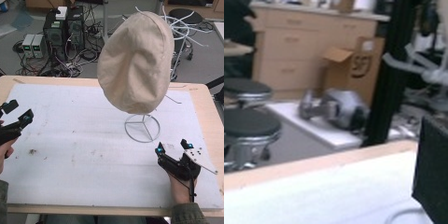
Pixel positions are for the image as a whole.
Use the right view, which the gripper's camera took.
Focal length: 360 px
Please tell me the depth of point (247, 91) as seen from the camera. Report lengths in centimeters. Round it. roughly 182 cm
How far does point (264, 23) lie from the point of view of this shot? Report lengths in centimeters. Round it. roughly 298 cm
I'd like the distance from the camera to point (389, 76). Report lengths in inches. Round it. roughly 63 in
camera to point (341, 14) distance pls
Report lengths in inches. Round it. roughly 137 in
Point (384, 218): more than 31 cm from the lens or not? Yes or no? yes
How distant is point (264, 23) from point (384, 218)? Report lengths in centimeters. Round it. roughly 271 cm
